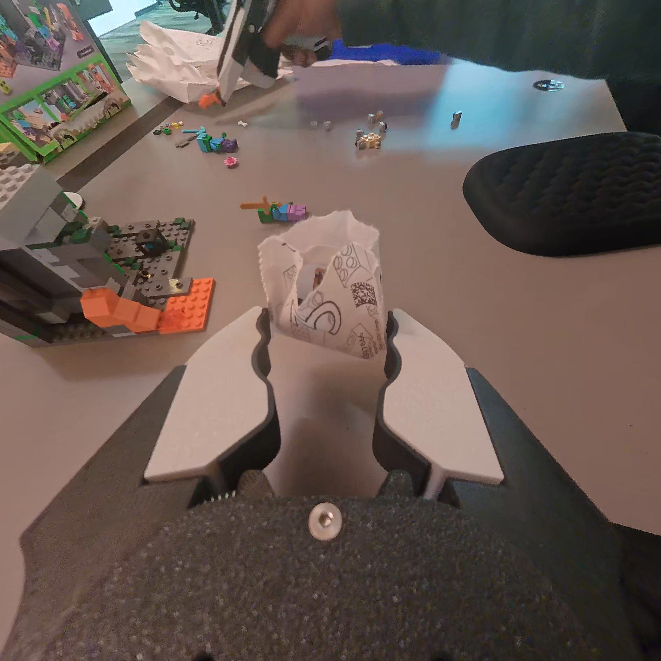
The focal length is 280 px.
Measured in 3D, the distance from the spot at (x=306, y=426) to the spot at (x=36, y=507) is fifteen centimetres.
The extra depth of the spot at (x=271, y=196) over the spot at (x=36, y=507) is thirteen centimetres.
The spot at (x=357, y=139) lies at a distance from the spot at (x=271, y=196) of about thirteen centimetres.
Along the camera's viewing axis, the spot at (x=389, y=24) is thirty centimetres out.
Between the spot at (x=14, y=503) and the spot at (x=357, y=139), the nearer to the camera turns out to be the spot at (x=14, y=503).
A straight line from the spot at (x=14, y=503) to the spot at (x=389, y=24) would be fifty-one centimetres long.
Measured from the camera, the spot at (x=245, y=240) is twenty-five centimetres away.
In camera coordinates, the spot at (x=306, y=426) has a depth of sixteen centimetres.
